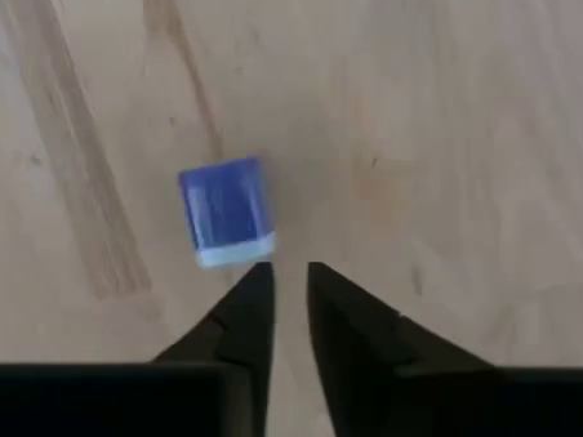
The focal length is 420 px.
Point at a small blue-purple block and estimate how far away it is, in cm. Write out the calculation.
Pixel: (227, 213)
Endpoints: (217, 164), (238, 263)
Size in the image = √((238 - 217)² + (263 - 164)²) = 101 px
Real size ≈ 3.3 cm
Depth = focal length × real size / size in the image = 420 × 3.3 / 101 = 13.7 cm
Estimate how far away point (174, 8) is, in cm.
15.4
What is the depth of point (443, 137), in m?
0.15
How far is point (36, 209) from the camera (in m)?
0.18
